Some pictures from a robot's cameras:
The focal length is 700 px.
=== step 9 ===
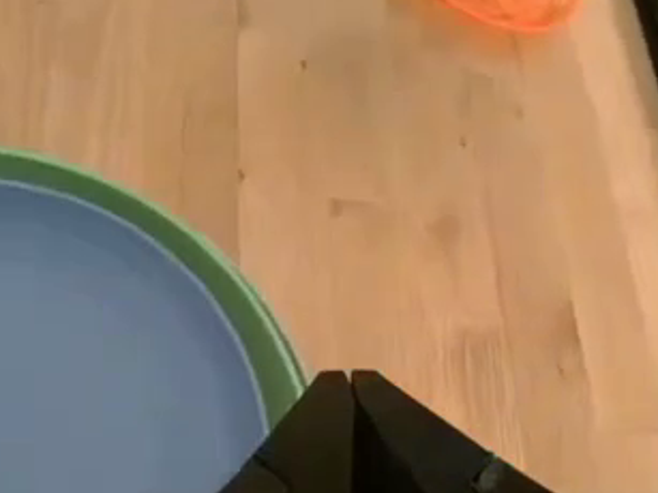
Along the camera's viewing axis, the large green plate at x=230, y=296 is 27.0 centimeters out.
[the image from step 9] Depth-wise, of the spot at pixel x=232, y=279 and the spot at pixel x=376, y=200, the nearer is the spot at pixel x=232, y=279.
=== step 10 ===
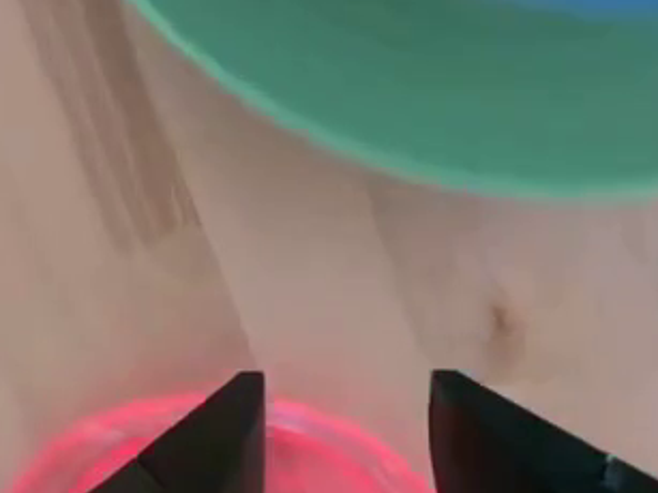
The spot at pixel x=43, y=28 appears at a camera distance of 18.8 centimeters.
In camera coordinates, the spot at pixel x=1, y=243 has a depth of 20.2 centimeters.
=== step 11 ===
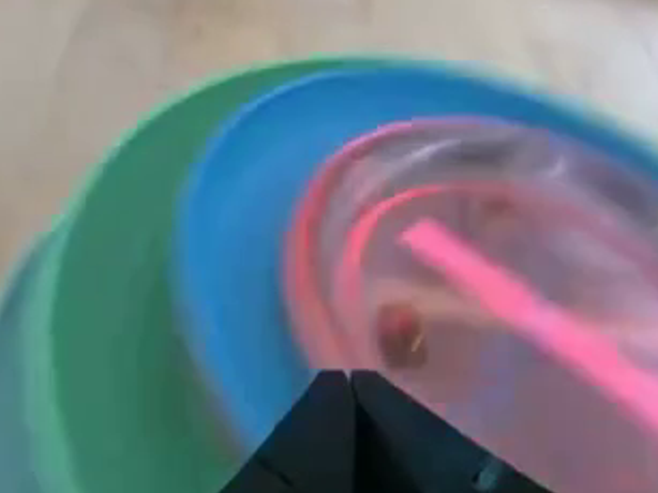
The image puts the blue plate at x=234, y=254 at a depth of 18.7 centimeters.
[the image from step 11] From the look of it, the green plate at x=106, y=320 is 17.1 centimeters from the camera.
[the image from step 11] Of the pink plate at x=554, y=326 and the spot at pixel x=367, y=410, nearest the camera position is the spot at pixel x=367, y=410.
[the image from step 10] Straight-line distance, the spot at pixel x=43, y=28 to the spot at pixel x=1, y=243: 6.4 centimeters.
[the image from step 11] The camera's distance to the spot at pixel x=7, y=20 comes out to 29.1 centimeters.
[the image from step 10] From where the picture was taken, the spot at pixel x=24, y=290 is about 20.6 centimeters away.
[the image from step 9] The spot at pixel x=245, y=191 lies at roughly 33.2 centimeters from the camera.
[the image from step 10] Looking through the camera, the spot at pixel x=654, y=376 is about 21.4 centimeters away.
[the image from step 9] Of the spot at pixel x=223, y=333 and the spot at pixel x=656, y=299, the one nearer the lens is the spot at pixel x=223, y=333.
